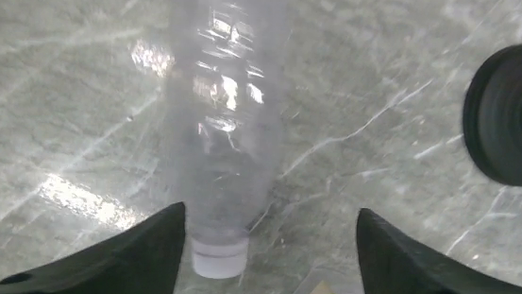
whats the distance to the bottle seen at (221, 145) from the gripper fingers
A rough figure will do.
Answer: about 0.10 meters
